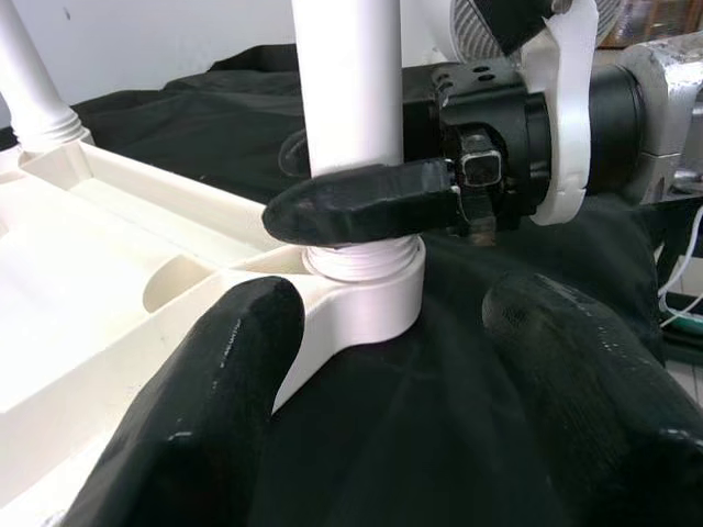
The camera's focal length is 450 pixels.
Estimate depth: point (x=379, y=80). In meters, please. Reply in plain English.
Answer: The z-distance from the camera to point (x=379, y=80) is 0.148 meters.
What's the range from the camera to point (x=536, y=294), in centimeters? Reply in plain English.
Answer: The range from the camera to point (x=536, y=294) is 8.4 centimeters.
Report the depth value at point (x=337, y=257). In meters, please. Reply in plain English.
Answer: Measured from the camera, point (x=337, y=257) is 0.178 meters away.
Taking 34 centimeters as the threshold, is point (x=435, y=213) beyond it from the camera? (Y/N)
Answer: N
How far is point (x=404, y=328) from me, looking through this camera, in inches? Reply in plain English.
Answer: Point (x=404, y=328) is at a depth of 8.1 inches.
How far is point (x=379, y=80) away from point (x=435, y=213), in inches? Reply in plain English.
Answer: The estimated distance from point (x=435, y=213) to point (x=379, y=80) is 1.9 inches.
